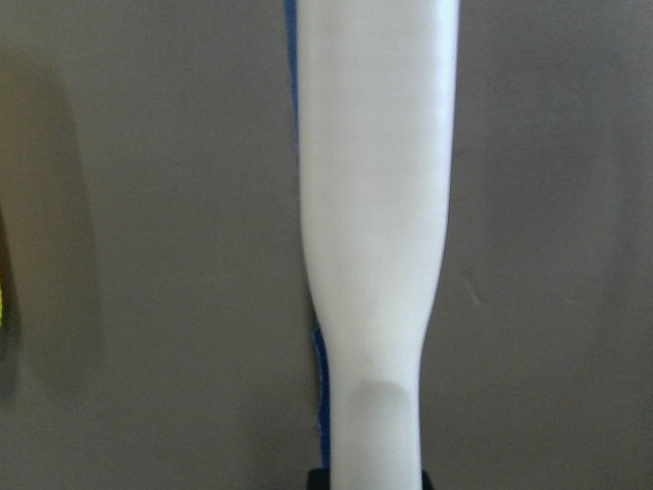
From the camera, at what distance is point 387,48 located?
0.14 m

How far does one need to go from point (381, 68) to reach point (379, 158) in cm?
2.6

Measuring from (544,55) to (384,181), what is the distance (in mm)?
125

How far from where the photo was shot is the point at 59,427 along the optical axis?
0.27 metres

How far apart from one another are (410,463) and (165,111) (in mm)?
189

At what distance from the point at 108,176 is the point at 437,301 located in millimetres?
178

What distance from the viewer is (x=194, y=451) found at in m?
0.27

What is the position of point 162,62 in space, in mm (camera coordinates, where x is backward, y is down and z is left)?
(-225, -86, 79)

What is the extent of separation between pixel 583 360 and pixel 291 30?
215 millimetres

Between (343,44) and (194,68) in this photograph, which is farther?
(194,68)

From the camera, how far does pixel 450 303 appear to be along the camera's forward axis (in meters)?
0.24

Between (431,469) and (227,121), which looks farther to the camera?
(431,469)

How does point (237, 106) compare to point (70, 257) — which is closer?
point (237, 106)

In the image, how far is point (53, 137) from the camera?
238mm

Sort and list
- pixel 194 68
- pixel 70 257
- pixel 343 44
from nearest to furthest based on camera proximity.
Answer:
pixel 343 44
pixel 194 68
pixel 70 257

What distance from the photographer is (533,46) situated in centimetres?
21.0

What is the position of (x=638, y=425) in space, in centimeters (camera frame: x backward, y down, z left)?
(-24.1, 9.3, -15.9)

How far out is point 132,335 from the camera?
0.843ft

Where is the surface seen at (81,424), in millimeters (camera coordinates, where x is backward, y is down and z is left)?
(-272, 104, 142)

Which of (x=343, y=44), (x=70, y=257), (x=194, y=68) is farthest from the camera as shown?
(x=70, y=257)

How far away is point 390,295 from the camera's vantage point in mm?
141

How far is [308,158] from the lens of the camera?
0.485 feet

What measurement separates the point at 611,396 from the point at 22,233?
12.52 inches
